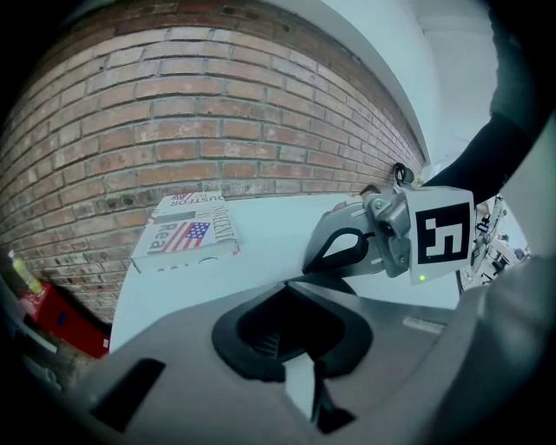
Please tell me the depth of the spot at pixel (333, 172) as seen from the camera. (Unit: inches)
22.5 inches
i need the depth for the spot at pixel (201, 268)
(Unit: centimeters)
17.4 centimeters
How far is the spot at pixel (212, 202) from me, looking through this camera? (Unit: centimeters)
29.5 centimeters
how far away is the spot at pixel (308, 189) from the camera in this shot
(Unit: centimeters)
54.8 centimeters
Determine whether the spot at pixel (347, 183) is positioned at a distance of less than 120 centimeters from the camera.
yes
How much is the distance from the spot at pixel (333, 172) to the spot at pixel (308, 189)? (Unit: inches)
6.1 inches
